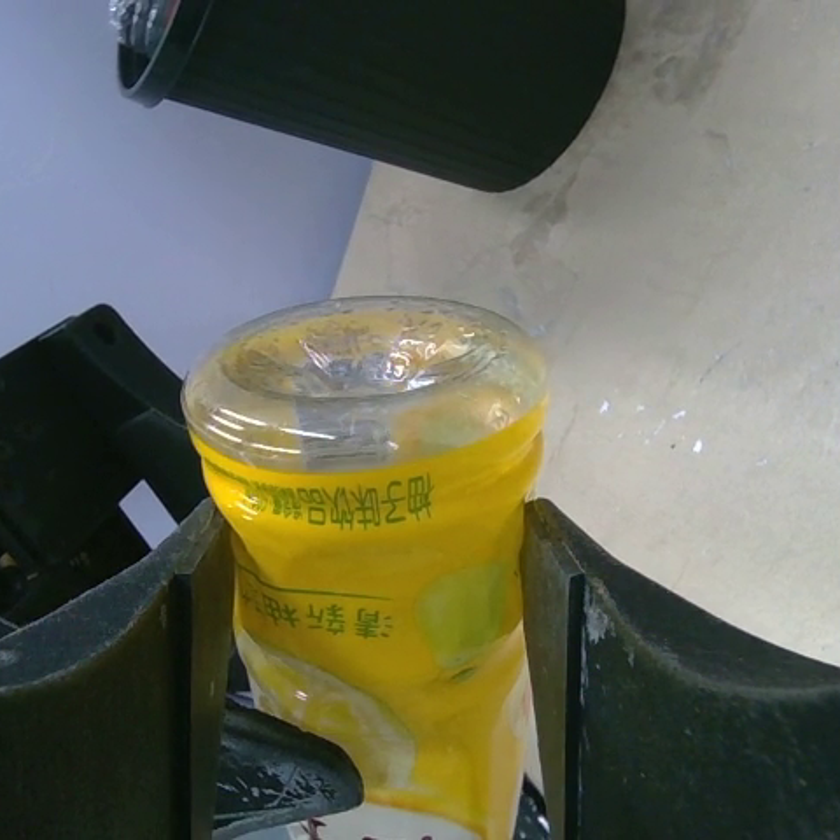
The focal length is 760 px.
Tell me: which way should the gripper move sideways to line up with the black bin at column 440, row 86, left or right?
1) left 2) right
2
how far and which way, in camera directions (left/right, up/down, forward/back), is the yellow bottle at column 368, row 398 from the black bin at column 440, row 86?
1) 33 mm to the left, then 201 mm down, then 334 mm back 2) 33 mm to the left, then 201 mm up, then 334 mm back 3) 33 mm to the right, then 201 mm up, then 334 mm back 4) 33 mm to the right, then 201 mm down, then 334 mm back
1
